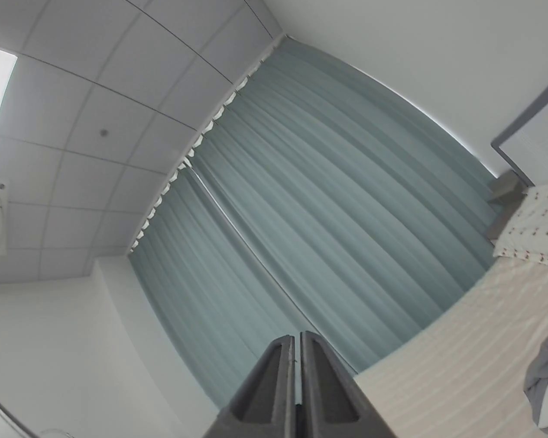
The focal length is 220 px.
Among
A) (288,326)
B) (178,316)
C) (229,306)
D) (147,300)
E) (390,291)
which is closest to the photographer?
(390,291)

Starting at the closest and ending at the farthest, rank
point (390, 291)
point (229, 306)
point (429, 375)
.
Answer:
1. point (429, 375)
2. point (390, 291)
3. point (229, 306)

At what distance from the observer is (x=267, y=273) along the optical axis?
1.827m

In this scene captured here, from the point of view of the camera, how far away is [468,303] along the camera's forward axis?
0.828 metres

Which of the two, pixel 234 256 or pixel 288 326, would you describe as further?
pixel 234 256

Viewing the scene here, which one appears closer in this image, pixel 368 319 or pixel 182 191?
pixel 368 319

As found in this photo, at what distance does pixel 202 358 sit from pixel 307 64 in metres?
3.104

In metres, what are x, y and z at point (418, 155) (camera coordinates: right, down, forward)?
(1.002, -0.449, 1.354)

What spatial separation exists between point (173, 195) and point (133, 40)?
159.4 cm

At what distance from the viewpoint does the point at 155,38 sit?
1.283 meters

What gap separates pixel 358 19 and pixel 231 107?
4.798 feet

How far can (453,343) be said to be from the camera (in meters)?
0.686

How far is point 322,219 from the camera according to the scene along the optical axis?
64.72 inches

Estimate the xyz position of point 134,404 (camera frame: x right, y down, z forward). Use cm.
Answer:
(-153.8, 196.4, 175.0)

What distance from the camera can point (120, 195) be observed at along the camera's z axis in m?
2.140

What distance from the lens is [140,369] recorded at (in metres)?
1.940

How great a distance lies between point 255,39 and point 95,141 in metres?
1.698

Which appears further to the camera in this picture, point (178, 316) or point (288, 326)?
point (178, 316)

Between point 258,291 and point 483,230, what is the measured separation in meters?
1.769

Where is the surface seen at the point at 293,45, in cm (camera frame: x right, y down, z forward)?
(16.8, -169.7, 186.1)

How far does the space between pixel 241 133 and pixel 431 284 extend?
79.11 inches

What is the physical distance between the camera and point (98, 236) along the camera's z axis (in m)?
2.281

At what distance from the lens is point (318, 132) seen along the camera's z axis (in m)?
1.698
